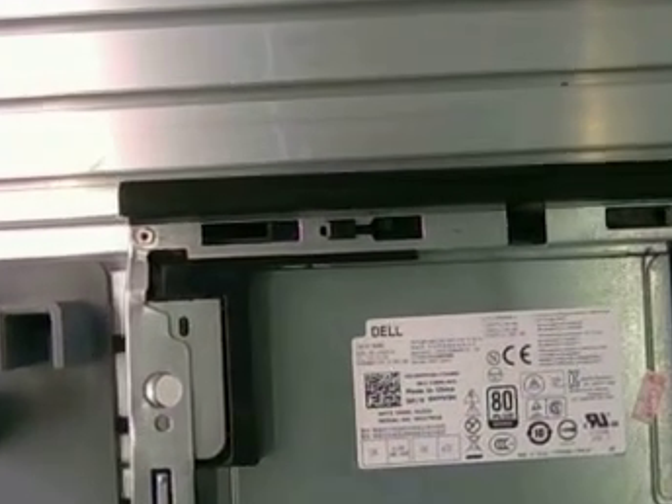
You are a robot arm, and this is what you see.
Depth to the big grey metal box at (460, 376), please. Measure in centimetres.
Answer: 22.0 cm, roughly.
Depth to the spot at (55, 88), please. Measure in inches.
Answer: It's about 14.9 in away.
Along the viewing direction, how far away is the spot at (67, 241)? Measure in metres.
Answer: That's 0.376 m.
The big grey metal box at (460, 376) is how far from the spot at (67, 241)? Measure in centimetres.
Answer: roughly 23.1 cm
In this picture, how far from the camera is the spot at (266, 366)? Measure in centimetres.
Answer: 21.8 cm from the camera.
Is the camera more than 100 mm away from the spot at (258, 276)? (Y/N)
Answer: Y
